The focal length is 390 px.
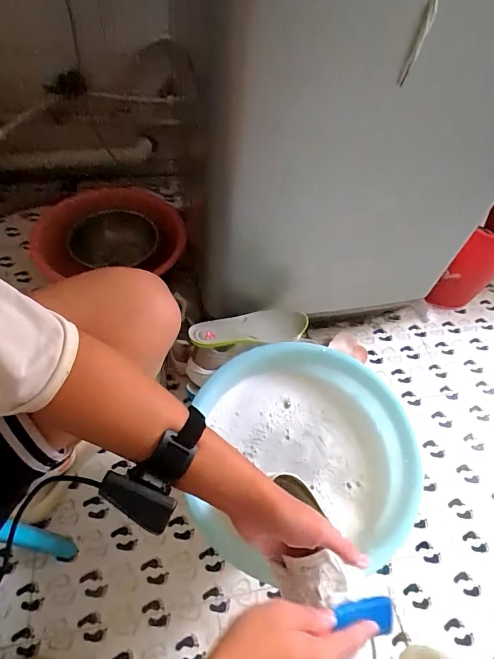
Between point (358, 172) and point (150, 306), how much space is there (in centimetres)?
39.3

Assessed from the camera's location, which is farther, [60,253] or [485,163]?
[60,253]

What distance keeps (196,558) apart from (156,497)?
1.426 ft

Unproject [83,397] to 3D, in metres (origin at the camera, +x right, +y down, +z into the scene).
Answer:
(-0.148, 0.061, 0.353)

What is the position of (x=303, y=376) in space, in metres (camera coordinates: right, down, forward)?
(0.096, 0.081, 0.665)

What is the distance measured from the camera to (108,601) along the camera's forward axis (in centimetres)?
65.8

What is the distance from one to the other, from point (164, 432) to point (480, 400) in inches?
34.12

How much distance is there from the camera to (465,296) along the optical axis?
3.481ft

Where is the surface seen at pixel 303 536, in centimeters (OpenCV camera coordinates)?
(5.3, 19.5, 36.6)

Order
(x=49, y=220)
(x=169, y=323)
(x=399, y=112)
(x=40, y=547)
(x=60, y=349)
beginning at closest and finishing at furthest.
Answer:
(x=60, y=349) → (x=169, y=323) → (x=399, y=112) → (x=40, y=547) → (x=49, y=220)

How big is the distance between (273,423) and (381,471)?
7.02 inches

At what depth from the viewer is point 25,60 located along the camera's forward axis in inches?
33.63

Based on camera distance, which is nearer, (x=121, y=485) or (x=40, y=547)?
(x=121, y=485)

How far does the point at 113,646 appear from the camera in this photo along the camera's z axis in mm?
625

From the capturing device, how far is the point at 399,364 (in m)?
0.983

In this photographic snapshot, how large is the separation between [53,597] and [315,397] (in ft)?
1.811

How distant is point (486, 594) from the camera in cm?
71.2

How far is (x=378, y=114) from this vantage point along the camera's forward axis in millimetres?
491

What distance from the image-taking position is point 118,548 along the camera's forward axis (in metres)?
0.700

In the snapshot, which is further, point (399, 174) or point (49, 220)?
point (49, 220)

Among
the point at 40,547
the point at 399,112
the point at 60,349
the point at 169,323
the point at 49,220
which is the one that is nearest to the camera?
the point at 60,349

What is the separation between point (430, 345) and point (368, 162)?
615mm

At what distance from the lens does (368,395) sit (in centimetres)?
63.2
